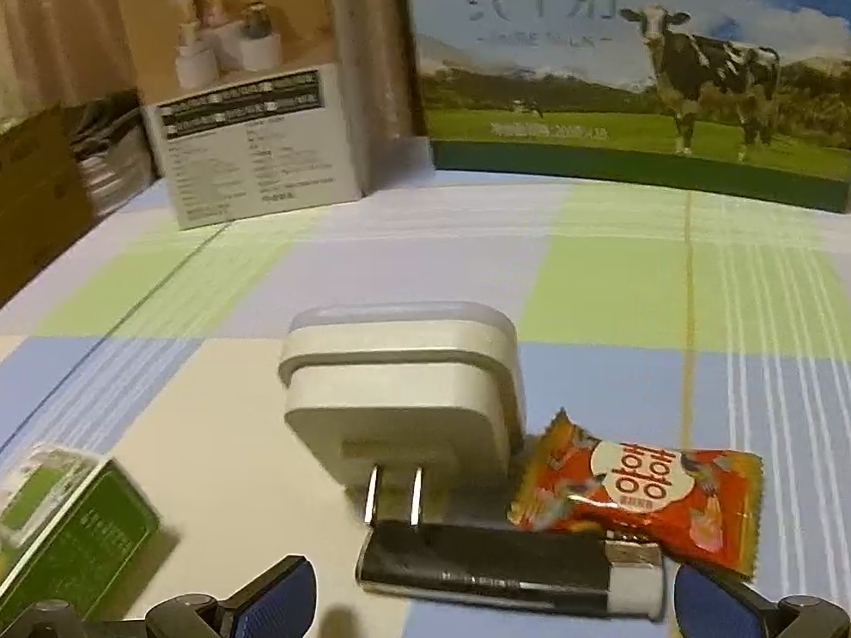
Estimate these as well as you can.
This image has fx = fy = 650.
Starting from the middle of the photo, should the arm slide right or left to avoid the milk carton case located at (633, 21)?
Answer:
Left
From the camera, which is not to the right of the other, the white charger plug located at (418, 385) or the red snack packet located at (695, 501)?
Answer:
The white charger plug
Which of the image's two halves, right or left, should you print if you want the red snack packet located at (695, 501) in the print?
Answer:
Right
To centre the milk carton case located at (633, 21), which direction would be productive to pan, left or right?
Answer:
Right
